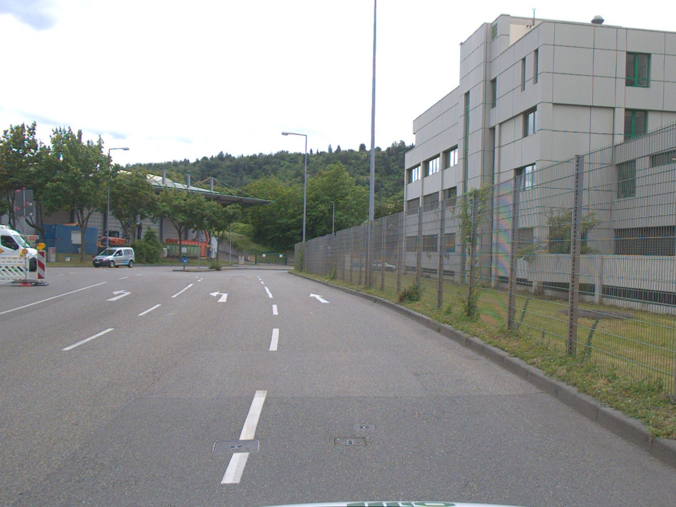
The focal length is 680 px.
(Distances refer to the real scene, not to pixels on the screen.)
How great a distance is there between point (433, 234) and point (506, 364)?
26.8 ft

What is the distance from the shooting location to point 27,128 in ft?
212

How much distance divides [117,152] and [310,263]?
30.0m

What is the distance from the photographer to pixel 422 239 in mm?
18403

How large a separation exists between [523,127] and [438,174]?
2069cm

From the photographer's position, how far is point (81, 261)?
76.0 m

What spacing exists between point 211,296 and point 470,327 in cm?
1334

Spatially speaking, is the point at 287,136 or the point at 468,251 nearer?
the point at 468,251

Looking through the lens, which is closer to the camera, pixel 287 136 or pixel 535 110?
pixel 535 110

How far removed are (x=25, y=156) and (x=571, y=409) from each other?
67701 mm

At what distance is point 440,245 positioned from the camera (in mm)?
16362

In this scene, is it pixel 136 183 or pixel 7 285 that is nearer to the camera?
pixel 7 285

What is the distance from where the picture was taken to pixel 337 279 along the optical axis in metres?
35.5

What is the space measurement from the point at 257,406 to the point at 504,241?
20.4 ft

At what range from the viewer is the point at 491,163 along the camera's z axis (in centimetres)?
5248

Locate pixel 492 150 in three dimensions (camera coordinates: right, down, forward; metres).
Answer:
(11.98, -7.65, 52.47)

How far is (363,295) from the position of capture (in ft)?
78.7

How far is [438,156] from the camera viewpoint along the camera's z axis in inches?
2644

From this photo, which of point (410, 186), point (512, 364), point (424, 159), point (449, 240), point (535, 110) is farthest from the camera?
point (410, 186)

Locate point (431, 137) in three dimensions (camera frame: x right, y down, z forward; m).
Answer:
(9.55, -11.38, 69.50)

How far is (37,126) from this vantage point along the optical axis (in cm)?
6419

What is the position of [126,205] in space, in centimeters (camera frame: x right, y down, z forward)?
(-2370, -517, 7747)

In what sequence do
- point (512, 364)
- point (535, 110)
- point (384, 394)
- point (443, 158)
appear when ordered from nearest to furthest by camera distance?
point (384, 394)
point (512, 364)
point (535, 110)
point (443, 158)
